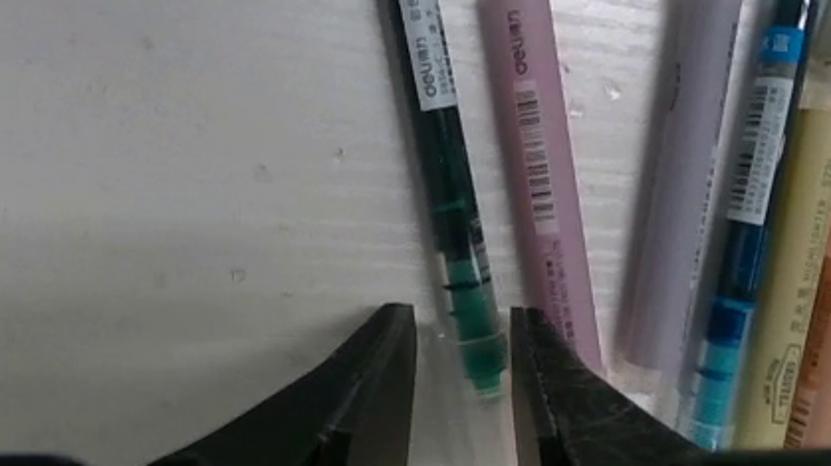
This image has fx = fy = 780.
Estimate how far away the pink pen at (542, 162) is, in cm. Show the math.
True size: about 1.3 cm
Edge pixels: (504, 169), (572, 158)
Size in the image = sqrt((572 - 504)^2 + (169 - 158)^2) = 69 px
Distance from the camera = focal length * true size / size in the image = 780 * 1.3 / 69 = 14.7 cm
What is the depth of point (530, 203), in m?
0.150
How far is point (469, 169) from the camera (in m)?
0.146
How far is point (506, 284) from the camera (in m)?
0.155
